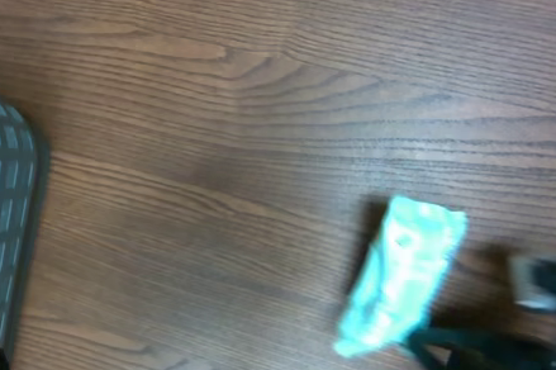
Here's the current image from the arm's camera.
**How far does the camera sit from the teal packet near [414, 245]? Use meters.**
0.316 m

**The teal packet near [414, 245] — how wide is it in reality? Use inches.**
2.3 in

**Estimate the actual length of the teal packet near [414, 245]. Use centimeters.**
13.0 cm

